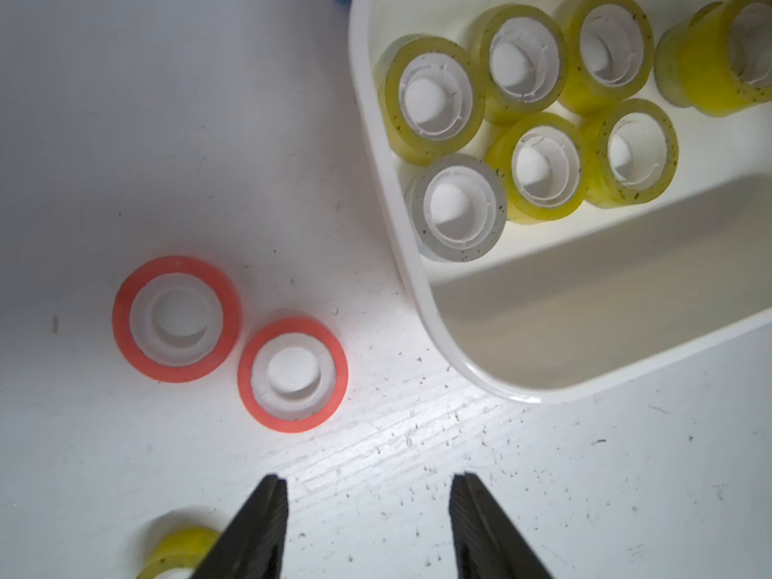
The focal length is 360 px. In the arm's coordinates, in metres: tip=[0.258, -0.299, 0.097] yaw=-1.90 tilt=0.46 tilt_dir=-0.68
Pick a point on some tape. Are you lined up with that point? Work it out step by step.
Tape: at (632, 150)
Going straight down, the gripper lands at: (346, 393)
Gap right in the image ≈ 0.153 m
Gap up in the image ≈ 0.116 m
Image right, in the arm's axes = (cos(yaw), sin(yaw)) = (cos(-1.90), sin(-1.90)) = (-0.323, -0.946)
Image up, in the arm's axes = (-sin(yaw), cos(yaw)) = (0.946, -0.323)
Move = gap right × image right + gap up × image up = 0.153 × (-0.323, -0.946) + 0.116 × (0.946, -0.323) = (0.060, -0.182) m
New position = tip + move = (0.258, -0.299) + (0.060, -0.182) = (0.318, -0.481) m
Distance to move = √(0.060² + (-0.182)²) = 0.192 m
Lined up (within 0.02 m)? 0.192 ≥ 0.02, so no
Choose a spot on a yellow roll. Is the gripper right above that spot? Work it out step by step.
Yellow roll: at (607, 28)
Going straight down, the gripper lands at: (346, 393)
Gap right in the image ≈ 0.130 m
Gap up in the image ≈ 0.169 m
Image right, in the arm's axes = (cos(yaw), sin(yaw)) = (cos(-1.90), sin(-1.90)) = (-0.323, -0.946)
Image up, in the arm's axes = (-sin(yaw), cos(yaw)) = (0.946, -0.323)
Move = gap right × image right + gap up × image up = 0.130 × (-0.323, -0.946) + 0.169 × (0.946, -0.323) = (0.118, -0.178) m
New position = tip + move = (0.258, -0.299) + (0.118, -0.178) = (0.376, -0.477) m
Distance to move = √(0.118² + (-0.178)²) = 0.214 m
Lined up (within 0.02 m)? 0.214 ≥ 0.02, so no
